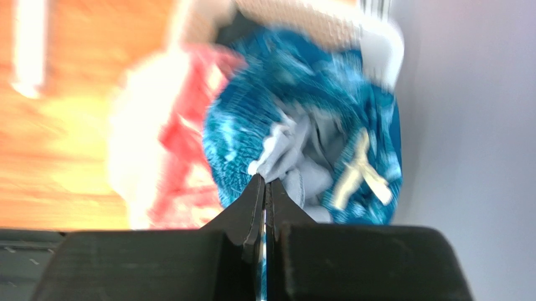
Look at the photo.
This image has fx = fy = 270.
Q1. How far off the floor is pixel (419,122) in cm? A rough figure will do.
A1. 8 centimetres

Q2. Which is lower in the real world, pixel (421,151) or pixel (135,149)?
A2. Pixel (421,151)

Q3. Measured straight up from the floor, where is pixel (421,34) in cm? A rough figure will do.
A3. 7 centimetres

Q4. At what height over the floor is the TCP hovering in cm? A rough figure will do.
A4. 30 centimetres

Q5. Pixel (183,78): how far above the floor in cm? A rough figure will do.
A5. 14 centimetres

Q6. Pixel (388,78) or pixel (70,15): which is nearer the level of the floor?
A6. Pixel (70,15)

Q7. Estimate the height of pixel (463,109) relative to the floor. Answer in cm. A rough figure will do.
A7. 12 centimetres

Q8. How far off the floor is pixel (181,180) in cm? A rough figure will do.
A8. 11 centimetres

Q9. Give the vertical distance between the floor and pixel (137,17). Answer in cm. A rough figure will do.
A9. 0 centimetres

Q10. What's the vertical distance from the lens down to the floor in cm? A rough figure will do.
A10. 45 centimetres

